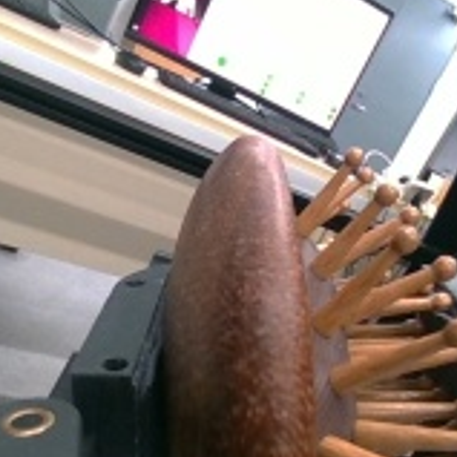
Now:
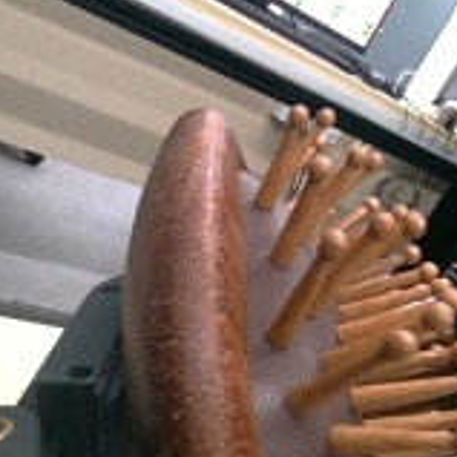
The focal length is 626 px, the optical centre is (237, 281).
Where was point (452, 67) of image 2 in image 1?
[436, 140]
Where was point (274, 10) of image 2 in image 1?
[241, 98]
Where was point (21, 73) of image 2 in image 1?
out of view
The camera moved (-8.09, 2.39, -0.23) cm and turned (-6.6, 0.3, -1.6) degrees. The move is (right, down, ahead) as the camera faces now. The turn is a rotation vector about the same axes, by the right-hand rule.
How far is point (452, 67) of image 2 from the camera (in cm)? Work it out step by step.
Same point in image 1: (436, 140)
Lens distortion: small
With the camera's turn undone = (436, 140) rotated by (6.6, -0.3, 1.6) degrees = (444, 68)
Parallax in x = 444 - 452 = -8 px, too small to triangulate
Depth by eye ~ 504.5 cm
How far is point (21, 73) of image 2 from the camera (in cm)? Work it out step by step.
Same point in image 1: out of view, so can't triangulate
Depth by eye ~ 118.0 cm
